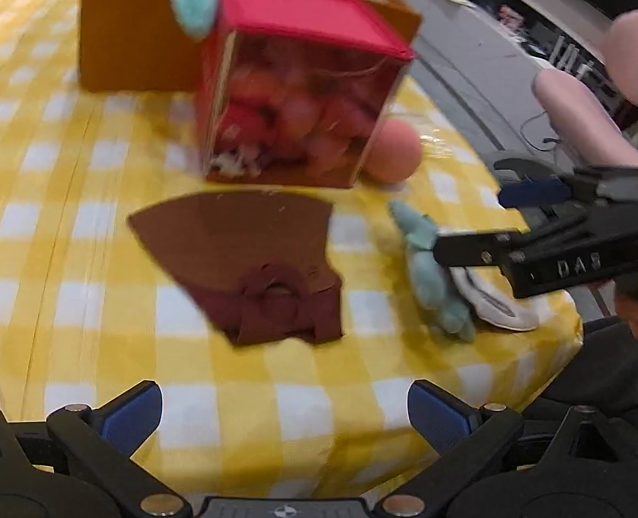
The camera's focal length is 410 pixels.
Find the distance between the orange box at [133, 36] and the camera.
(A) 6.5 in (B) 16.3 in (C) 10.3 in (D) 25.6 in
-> C
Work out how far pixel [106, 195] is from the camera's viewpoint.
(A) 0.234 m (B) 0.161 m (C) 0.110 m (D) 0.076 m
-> A
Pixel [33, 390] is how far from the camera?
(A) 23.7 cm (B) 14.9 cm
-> B
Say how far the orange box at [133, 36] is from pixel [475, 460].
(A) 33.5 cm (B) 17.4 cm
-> A
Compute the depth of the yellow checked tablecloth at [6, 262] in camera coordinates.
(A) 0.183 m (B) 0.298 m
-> A
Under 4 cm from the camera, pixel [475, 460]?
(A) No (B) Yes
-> A
